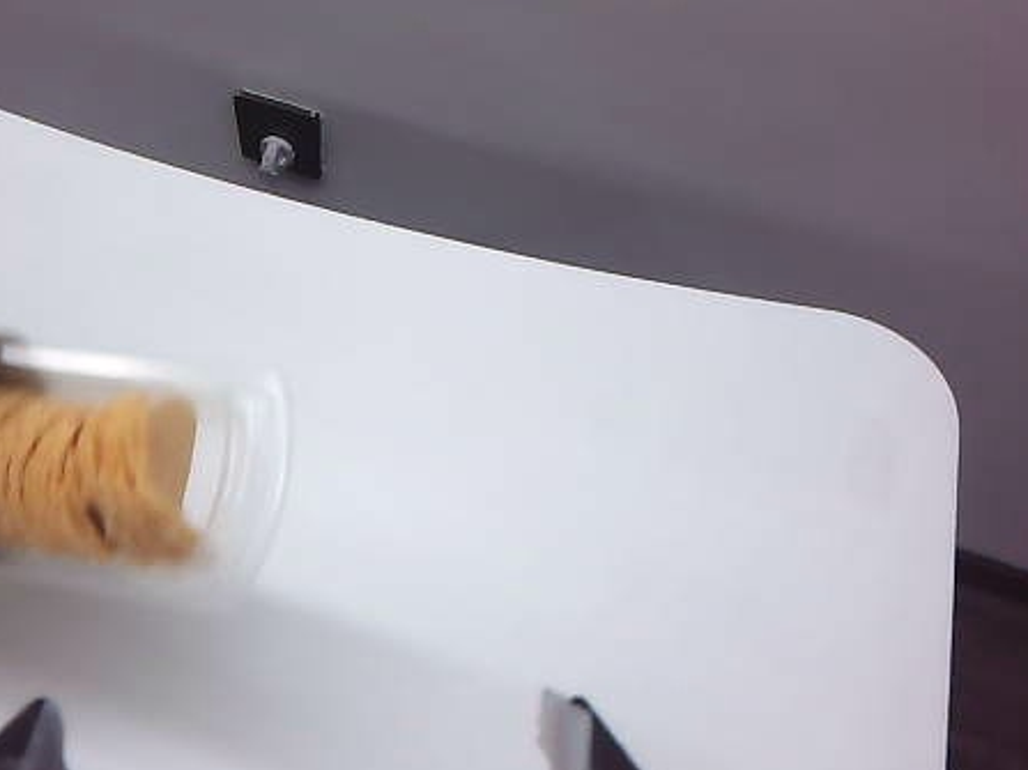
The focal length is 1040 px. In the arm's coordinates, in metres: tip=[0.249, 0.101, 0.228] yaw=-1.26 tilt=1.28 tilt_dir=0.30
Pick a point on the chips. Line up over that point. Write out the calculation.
Chips: at (60, 472)
Going straight down, the gripper lands: below the picture
Offset right in the picture ≈ -0.076 m
Offset up in the picture ≈ 0.105 m
Picture right, in the arm's axes = (cos(yaw), sin(yaw)) = (cos(-1.26), sin(-1.26)) = (0.306, -0.952)
Picture up, in the arm's axes = (-sin(yaw), cos(yaw)) = (0.952, 0.306)
Move = offset right × picture right + offset up × picture up = -0.076 × (0.306, -0.952) + 0.105 × (0.952, 0.306) = (0.077, 0.104) m
Goal = tip + move = (0.249, 0.101) + (0.077, 0.104) = (0.326, 0.205) m
Distance to move = √(0.077² + 0.104²) = 0.129 m
Lined up before moving (within 0.02 m)? 0.129 ≥ 0.02, so no
